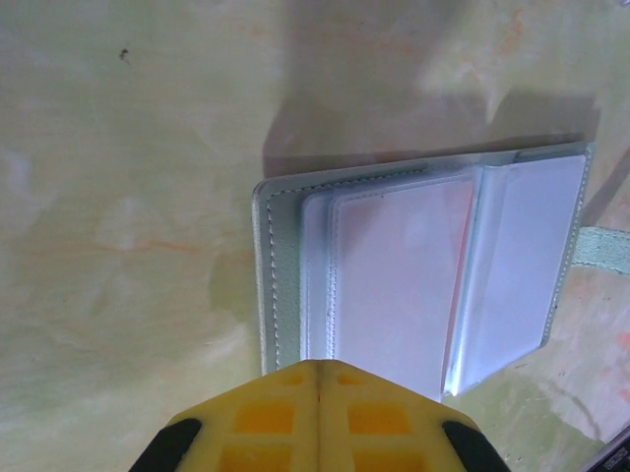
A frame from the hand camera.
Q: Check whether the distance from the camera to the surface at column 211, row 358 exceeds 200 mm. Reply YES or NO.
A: NO.
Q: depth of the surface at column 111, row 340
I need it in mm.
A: 87
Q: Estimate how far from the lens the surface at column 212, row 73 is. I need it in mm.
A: 81
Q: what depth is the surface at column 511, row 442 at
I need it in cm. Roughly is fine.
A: 23
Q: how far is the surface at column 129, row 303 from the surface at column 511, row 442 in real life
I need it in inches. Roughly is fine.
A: 10
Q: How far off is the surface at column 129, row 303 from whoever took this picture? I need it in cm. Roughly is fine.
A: 9
